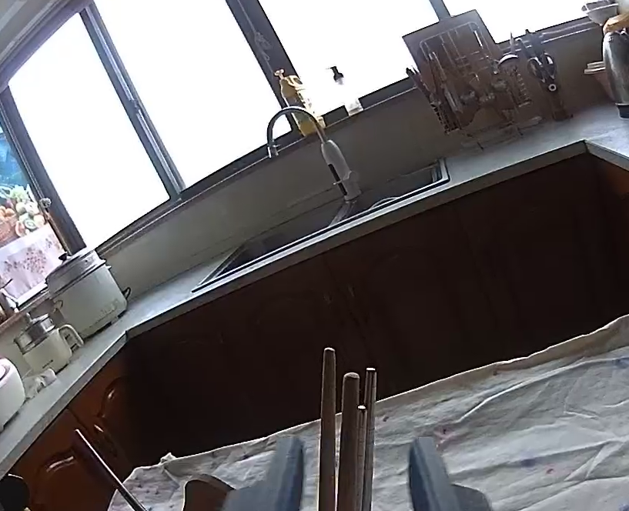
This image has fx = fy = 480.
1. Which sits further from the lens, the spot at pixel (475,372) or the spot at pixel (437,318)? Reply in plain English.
The spot at pixel (437,318) sits farther back.
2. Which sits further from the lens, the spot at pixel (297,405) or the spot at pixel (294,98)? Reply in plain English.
The spot at pixel (294,98) sits farther back.
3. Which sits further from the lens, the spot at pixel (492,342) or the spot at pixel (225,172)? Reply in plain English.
The spot at pixel (225,172) sits farther back.
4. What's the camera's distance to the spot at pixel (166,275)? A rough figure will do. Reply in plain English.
Roughly 7 feet from the viewpoint.
